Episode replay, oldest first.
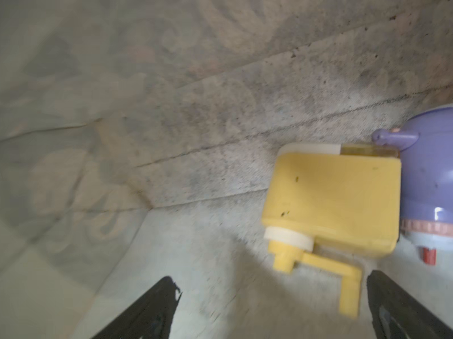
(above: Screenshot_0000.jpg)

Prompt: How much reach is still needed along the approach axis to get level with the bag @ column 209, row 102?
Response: 13.9 centimetres.

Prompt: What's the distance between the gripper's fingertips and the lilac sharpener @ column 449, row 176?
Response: 12.4 centimetres.

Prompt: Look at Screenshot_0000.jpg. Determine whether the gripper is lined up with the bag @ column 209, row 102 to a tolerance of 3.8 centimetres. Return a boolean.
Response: False

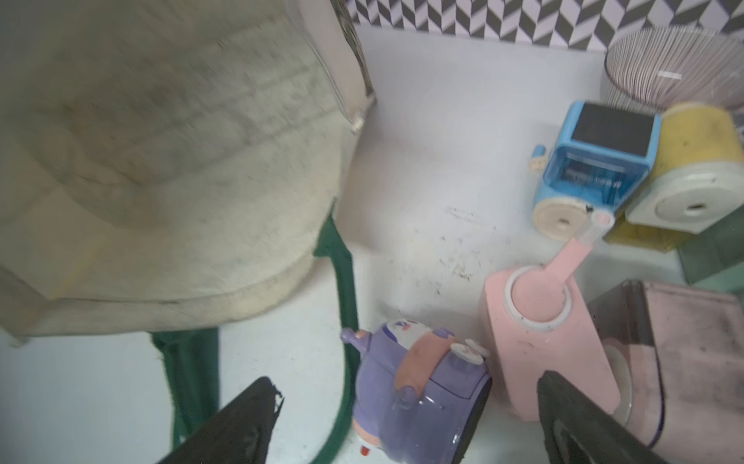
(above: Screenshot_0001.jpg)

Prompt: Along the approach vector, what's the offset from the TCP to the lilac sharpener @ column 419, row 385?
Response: 2.3 centimetres.

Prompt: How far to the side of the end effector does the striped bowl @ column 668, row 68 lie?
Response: 28.2 centimetres to the right.

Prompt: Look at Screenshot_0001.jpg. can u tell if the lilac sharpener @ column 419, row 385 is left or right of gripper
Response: Right.

